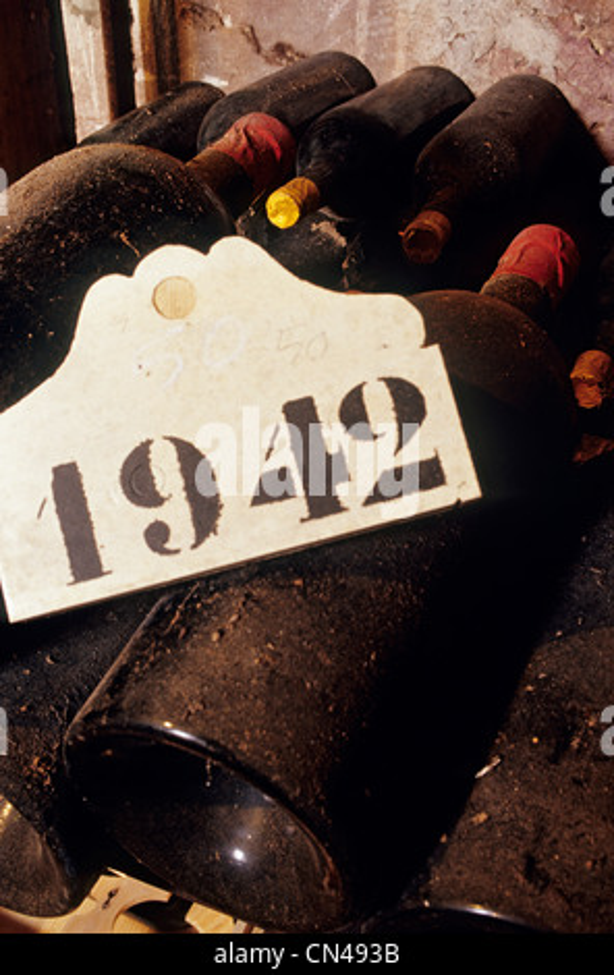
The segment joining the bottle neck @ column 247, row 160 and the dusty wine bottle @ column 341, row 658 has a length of eighteen inches.
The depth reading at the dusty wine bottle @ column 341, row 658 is fifteen inches.
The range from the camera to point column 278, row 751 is fourteen inches.
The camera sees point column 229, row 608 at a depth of fifteen inches.
